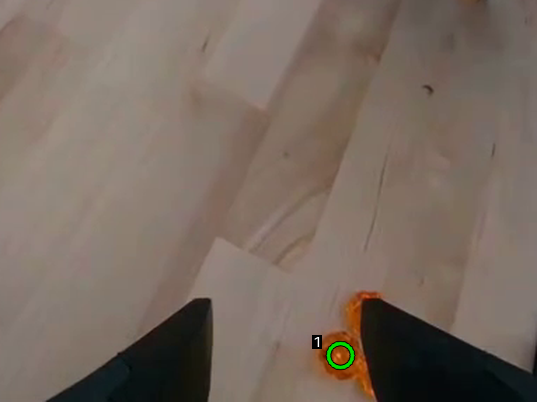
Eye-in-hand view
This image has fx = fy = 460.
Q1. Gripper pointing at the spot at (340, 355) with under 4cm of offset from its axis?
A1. No.

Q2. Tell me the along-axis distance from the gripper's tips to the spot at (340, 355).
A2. 9.3cm.

